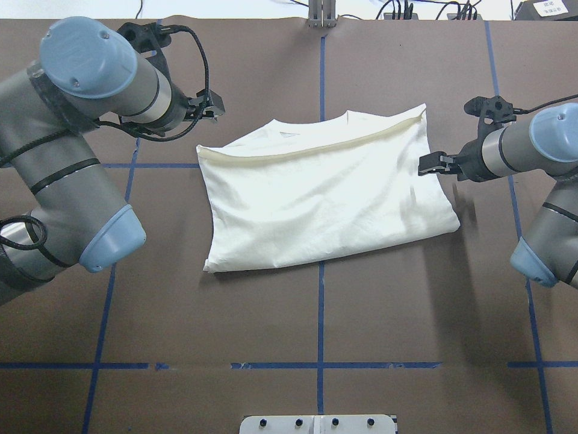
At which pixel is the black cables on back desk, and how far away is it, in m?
(398, 7), 1.138 m
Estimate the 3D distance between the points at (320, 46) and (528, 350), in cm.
79.8
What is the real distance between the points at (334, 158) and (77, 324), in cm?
58.5
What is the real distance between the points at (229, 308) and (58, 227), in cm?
39.8
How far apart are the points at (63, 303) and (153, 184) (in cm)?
27.8
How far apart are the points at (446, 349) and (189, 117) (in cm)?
59.2
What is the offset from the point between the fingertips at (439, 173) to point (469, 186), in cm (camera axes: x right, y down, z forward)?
7.4, 2.4, 4.0
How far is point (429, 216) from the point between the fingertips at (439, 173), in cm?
9.2
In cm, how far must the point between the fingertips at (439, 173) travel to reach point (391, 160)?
10.4
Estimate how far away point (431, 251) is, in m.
0.832
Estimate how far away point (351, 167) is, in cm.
88.9
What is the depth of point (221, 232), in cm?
82.3
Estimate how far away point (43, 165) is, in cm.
43.2
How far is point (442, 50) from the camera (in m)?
1.020
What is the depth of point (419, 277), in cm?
81.8
